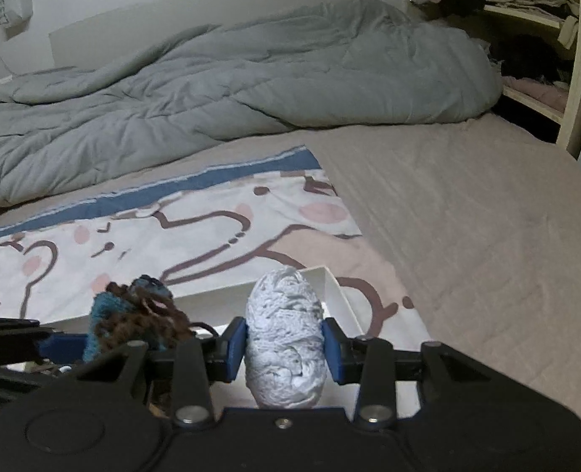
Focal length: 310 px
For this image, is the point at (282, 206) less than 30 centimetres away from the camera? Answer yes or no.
No.
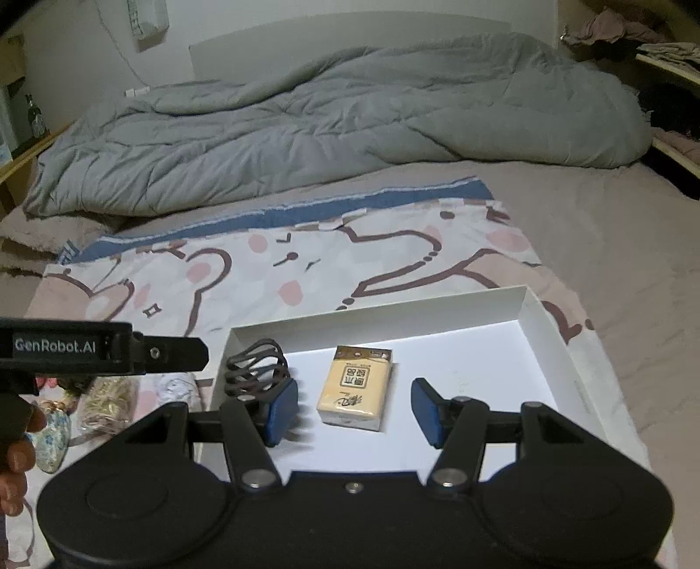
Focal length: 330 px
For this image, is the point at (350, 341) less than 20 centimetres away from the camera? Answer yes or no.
No.
